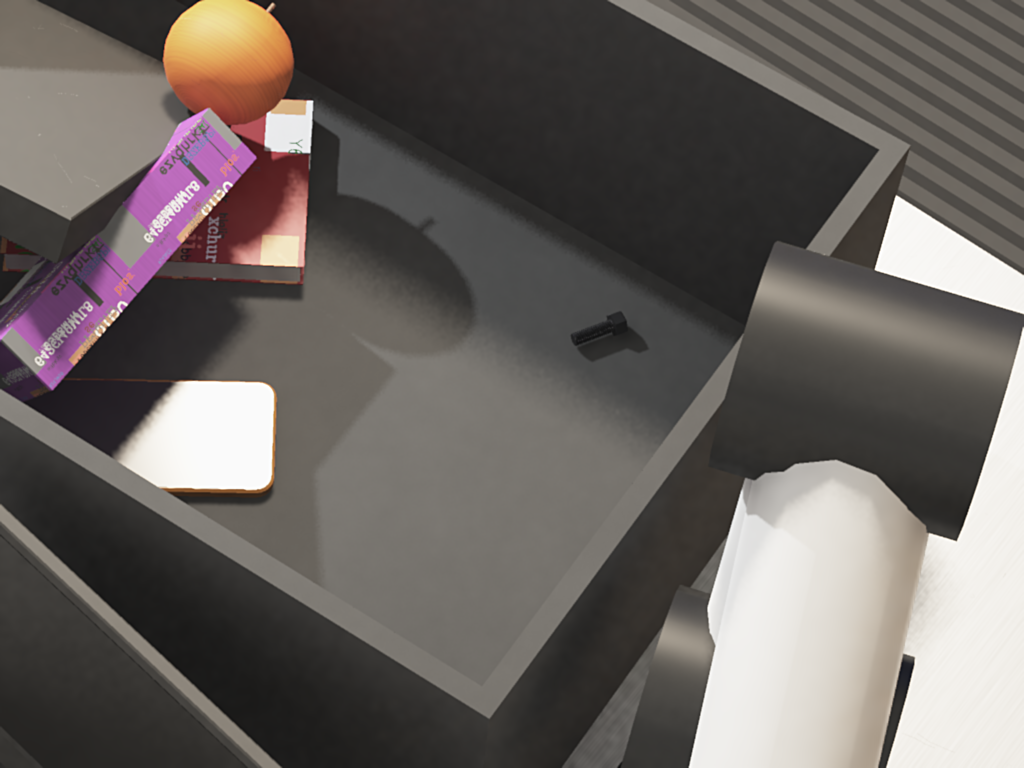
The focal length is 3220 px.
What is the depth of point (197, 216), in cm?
177.5
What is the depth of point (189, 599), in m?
1.589
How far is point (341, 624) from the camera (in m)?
1.508
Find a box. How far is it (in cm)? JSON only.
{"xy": [114, 258], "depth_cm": 174.5}
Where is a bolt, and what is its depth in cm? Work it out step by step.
Location: (601, 329)
Edges: (571, 338), (626, 320)
Span in pixels = √((626 - 571)² + (338 - 320)²) = 58 px
True span ≈ 3.4 cm
Depth = focal length · true span / span in pixels = 3220 · 3.4 / 58 = 188.8 cm
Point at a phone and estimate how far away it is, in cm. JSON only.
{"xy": [175, 430], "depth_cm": 179.9}
